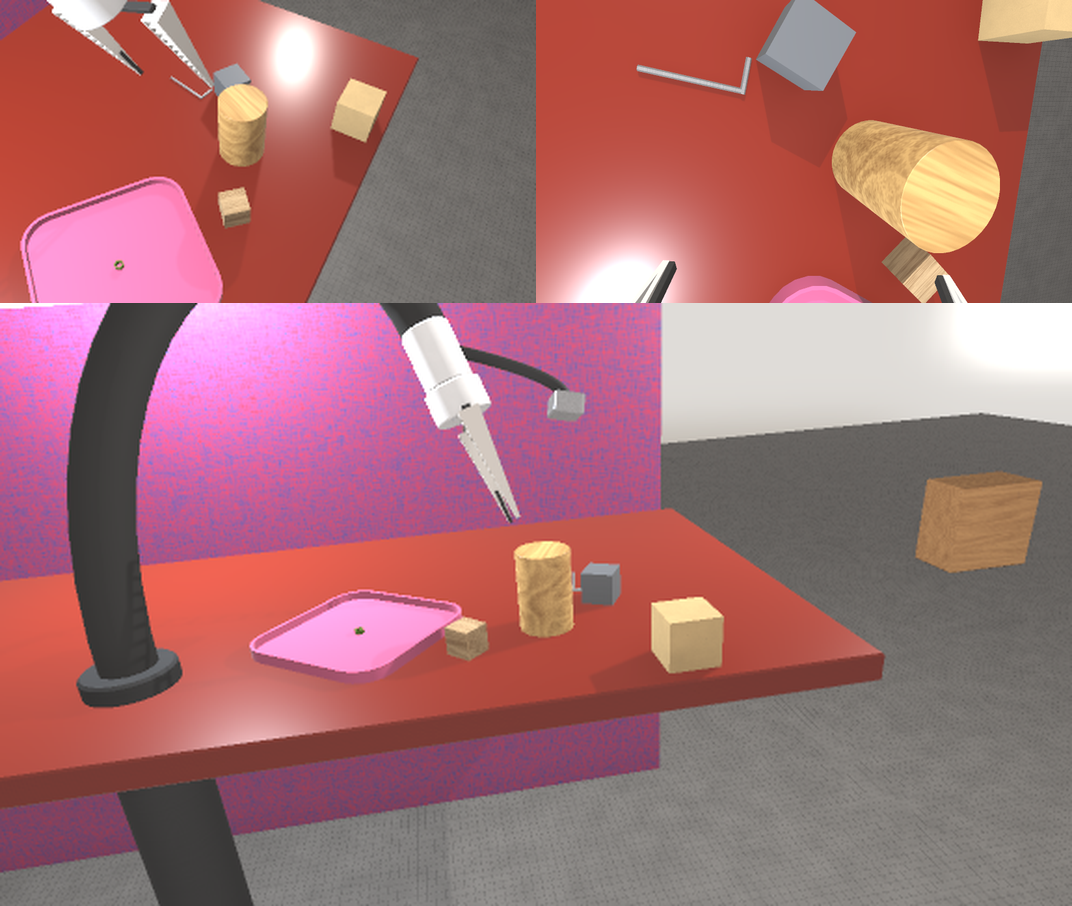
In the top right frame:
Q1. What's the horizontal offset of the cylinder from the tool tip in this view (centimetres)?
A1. right 5.2 centimetres

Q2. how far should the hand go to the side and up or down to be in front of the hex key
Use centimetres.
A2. left 6.6 centimetres; up 4.3 centimetres

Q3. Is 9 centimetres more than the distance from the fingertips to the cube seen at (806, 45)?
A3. no

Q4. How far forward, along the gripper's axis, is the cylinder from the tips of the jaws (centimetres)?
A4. 3.9 centimetres

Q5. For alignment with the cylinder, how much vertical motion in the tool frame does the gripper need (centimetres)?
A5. up 1.6 centimetres

